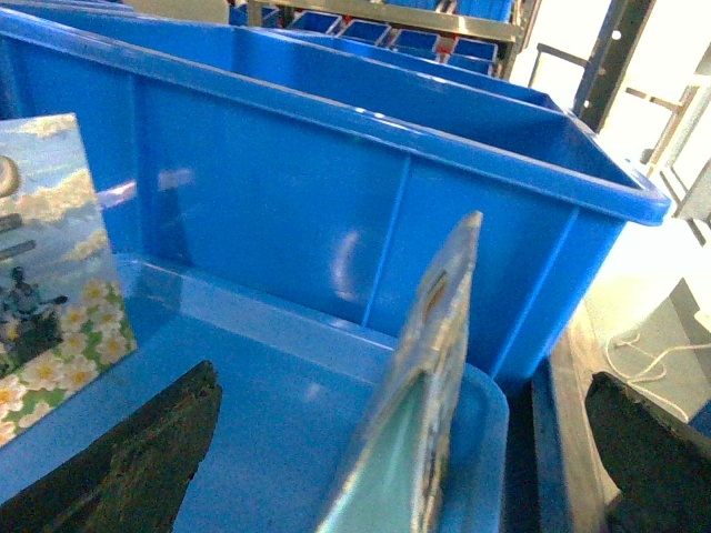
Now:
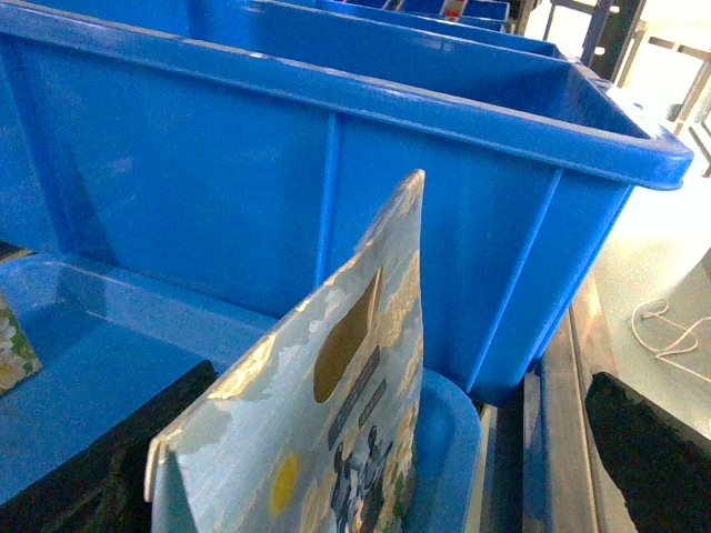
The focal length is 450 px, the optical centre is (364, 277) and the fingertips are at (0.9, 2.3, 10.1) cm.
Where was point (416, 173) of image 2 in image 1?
[475, 213]
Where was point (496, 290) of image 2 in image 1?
[518, 301]
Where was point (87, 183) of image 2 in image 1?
[177, 195]
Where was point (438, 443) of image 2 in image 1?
[474, 417]
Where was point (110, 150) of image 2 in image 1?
[199, 167]
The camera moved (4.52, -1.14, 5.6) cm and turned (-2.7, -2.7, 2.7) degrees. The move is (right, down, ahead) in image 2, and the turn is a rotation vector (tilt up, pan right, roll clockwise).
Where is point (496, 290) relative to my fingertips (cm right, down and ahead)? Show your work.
Match in image 1: (518, 301)
Lens distortion: small
Corrected for the turn = (518, 301) rotated by (2.7, 2.7, -2.7) degrees = (542, 272)
Disparity in x = 542 - 496 = 46 px
Pixels from centre = 542 - 364 = 178 px
Depth = (focal length * move right - pixels from centre * move ahead) / disparity = (450 * 4.52 - 178 * 5.6) / 46 = (2034 - 996.8) / 46 = 1037.2 / 46 = 22.5 cm
Right of the camera = (x - centre x) * depth / focal length = (496 - 364) * 22.5 / 450 = 6.6 cm
Down from the camera = (y - centre y) * depth / focal length = (290 - 277) * 22.5 / 450 = 0.7 cm
From the fingertips = (right, down, depth) - fingertips = (6.6, 0.7, 22.5) - (0.9, 2.3, 10.1) = (5.7, -1.6, 12.4) cm
Between the fingers? no
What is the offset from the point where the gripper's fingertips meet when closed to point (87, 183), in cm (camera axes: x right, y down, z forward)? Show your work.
Match in image 1: (177, 195)
Lens distortion: small
Corrected for the turn = (177, 195) rotated by (2.7, 2.7, -2.7) degrees = (196, 183)
Disparity in x = 196 - 87 = 109 px
Pixels from centre = 196 - 364 = -168 px
Depth = (focal length * move right - pixels from centre * move ahead) / disparity = (450 * 4.52 - (-168) * 5.6) / 109 = (2034 - (-940.8)) / 109 = 2974.8 / 109 = 27.3 cm
Right of the camera ≈ -17.1 cm
Down from the camera ≈ -5.8 cm
From the fingertips = (right, down, depth) - fingertips = (-17.1, -5.8, 27.3) - (0.9, 2.3, 10.1) = (-18.0, -8.1, 17.2) cm
Between the fingers? no
